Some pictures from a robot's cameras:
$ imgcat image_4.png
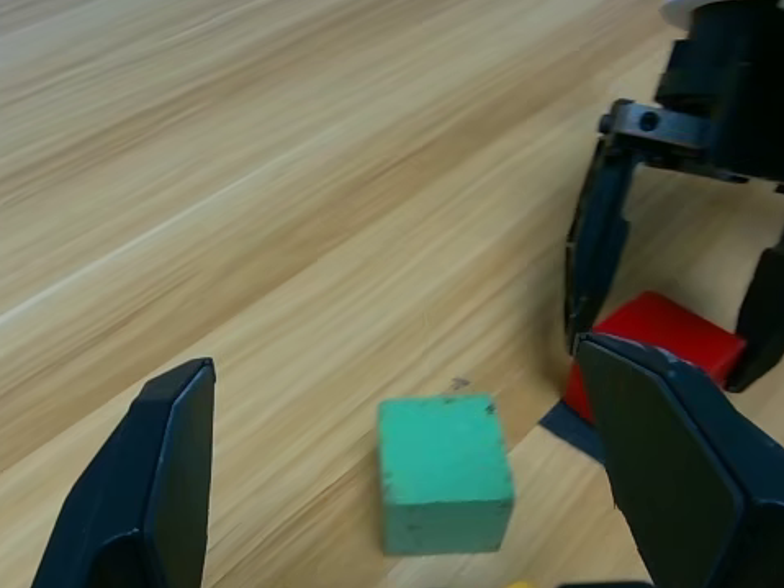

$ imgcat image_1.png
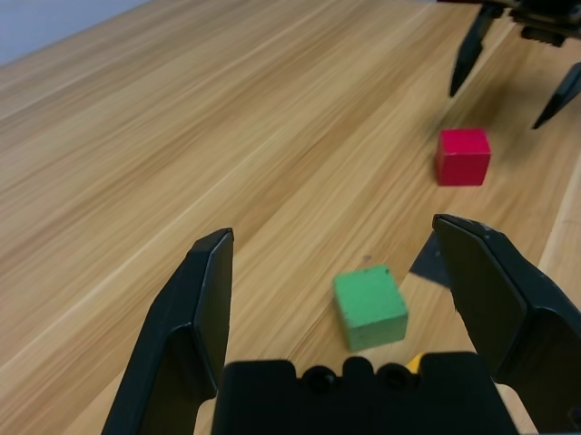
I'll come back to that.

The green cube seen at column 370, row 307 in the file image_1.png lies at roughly 9.1 inches from the camera.
